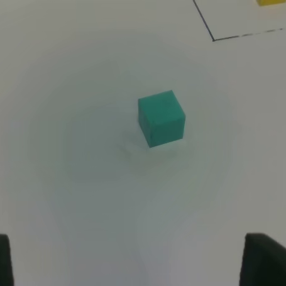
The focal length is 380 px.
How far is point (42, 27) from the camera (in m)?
0.538
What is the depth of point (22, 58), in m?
0.501
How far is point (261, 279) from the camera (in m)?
0.109
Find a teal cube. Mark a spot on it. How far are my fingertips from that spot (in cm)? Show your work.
Where the fingertips would meet: at (130, 246), depth ≈ 12.4 cm
Teal cube: at (161, 117), depth ≈ 39.2 cm
Ahead = object depth - fingertip depth = 39.2 - 12.4 = 26.8 cm
Right of the fingertips ≈ 4.0 cm
Down from the fingertips ≈ -6.7 cm
Straight-line distance = √(ahead² + right² + down²) = √(26.8² + 4.0² + (-6.7)²) = 27.9 cm
